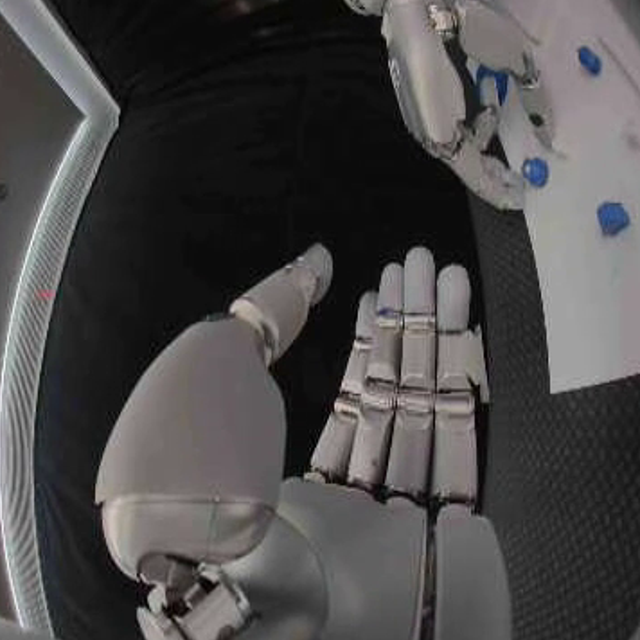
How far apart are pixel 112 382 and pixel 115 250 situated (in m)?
0.466

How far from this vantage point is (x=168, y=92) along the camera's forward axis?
1.115 m

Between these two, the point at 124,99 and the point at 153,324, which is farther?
the point at 124,99

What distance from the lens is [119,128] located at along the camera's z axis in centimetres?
113.9

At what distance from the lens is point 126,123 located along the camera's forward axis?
3.711 feet

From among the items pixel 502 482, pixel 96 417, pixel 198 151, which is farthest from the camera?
pixel 198 151

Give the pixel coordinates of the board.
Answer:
[617, 124]

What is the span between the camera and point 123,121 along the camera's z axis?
3.804 feet

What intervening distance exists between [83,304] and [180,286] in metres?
0.594

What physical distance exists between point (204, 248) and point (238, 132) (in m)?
0.451

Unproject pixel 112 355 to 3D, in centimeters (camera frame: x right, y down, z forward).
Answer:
(-75.6, 9.2, 68.8)

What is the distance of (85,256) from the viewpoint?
2.762ft

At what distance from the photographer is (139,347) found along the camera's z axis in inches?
26.76

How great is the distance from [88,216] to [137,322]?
0.822 metres

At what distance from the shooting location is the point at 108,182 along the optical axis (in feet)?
3.187

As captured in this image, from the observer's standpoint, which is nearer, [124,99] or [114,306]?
[114,306]

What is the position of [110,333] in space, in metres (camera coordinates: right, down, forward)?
(-0.786, 0.029, 0.710)

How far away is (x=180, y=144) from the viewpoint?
0.922 metres
